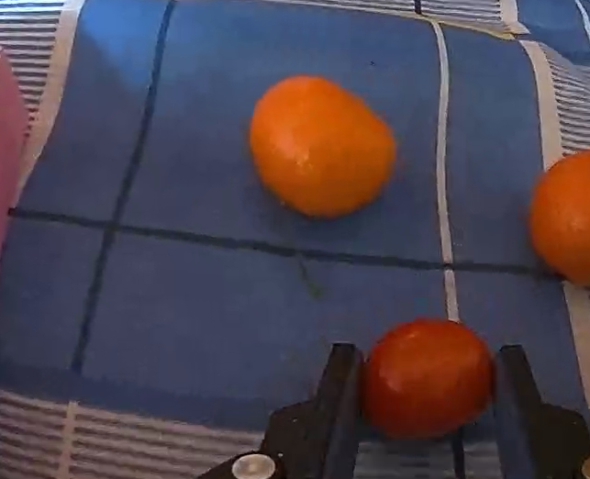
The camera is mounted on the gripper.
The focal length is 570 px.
From this vantage point, how far off is the surface at (432, 254)? Answer: Maybe 15.6 cm.
What's the camera depth reading for the surface at (385, 133)? Answer: About 14.6 cm.
Depth ordering question: the surface at (157, 194) in front of the surface at (281, 371) relative to the camera? Answer: no
What's the distance to the surface at (562, 179) from the camera position? Answer: Around 13.9 cm.
So is the surface at (372, 473) further from the camera than 8 cm, would you say? Answer: yes
